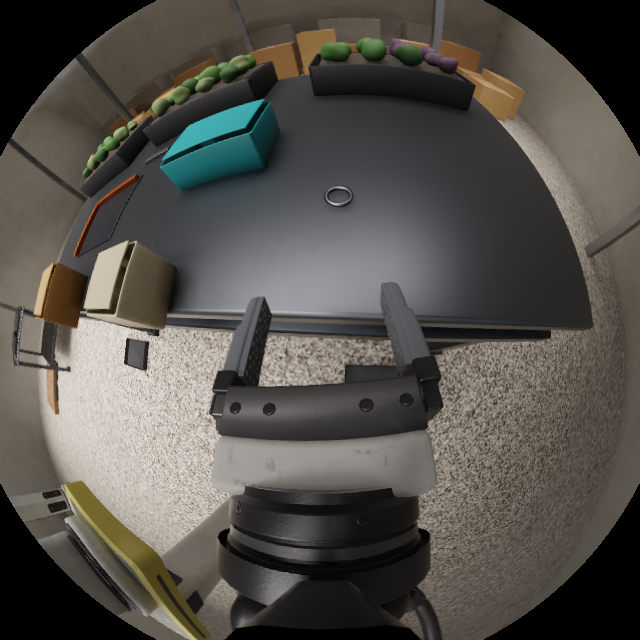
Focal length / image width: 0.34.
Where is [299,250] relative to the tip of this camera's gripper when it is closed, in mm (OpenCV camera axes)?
(-27, -72, 122)

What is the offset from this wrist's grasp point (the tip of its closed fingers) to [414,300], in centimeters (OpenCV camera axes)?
(10.1, -0.9, 9.1)

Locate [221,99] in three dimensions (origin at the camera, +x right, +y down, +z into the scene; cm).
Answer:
(-28.4, -63.6, 34.1)

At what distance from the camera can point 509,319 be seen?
198 millimetres

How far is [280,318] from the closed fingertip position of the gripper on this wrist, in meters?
0.126

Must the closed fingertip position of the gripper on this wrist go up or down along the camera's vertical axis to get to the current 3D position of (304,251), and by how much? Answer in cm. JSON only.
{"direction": "up", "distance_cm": 7.0}

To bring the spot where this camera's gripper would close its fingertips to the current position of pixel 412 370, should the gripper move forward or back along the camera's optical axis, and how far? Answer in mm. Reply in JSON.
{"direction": "back", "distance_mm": 48}

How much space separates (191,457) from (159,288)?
1.372 meters

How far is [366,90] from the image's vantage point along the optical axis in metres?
0.323

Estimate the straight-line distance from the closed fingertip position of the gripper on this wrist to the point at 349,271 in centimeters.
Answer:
12.0

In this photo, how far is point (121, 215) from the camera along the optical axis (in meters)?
0.369

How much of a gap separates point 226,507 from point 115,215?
0.811 m

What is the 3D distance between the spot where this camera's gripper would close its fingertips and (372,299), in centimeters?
11.3

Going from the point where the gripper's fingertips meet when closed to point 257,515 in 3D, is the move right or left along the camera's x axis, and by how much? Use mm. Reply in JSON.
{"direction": "left", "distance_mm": 17}

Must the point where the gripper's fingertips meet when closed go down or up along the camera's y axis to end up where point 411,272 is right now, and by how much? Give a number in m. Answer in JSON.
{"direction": "up", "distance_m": 0.042}

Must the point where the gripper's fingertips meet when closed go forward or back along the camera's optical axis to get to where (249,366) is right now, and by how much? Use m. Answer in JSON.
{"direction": "back", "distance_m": 0.033}

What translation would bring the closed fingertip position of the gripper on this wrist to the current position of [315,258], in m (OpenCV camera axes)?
(-0.007, -0.060, 0.117)

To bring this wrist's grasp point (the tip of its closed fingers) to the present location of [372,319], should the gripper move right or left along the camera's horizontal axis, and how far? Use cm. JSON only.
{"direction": "right", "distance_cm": 5.4}

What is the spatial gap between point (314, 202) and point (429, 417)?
11.11 inches

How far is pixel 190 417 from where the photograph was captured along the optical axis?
109.1 cm
